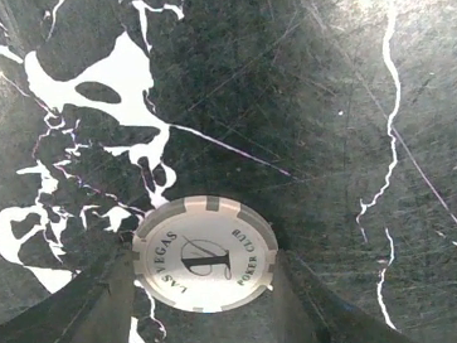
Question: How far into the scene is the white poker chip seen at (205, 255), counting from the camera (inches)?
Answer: Around 5.7 in.

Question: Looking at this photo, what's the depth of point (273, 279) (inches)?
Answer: About 5.7 in from the camera.

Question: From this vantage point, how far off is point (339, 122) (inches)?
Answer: That's 5.0 in.

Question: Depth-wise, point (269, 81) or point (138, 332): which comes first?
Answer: Point (269, 81), by the look of it.

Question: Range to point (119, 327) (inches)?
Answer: The depth is 5.0 in.

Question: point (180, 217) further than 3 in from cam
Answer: Yes

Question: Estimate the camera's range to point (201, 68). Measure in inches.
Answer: About 4.7 in.

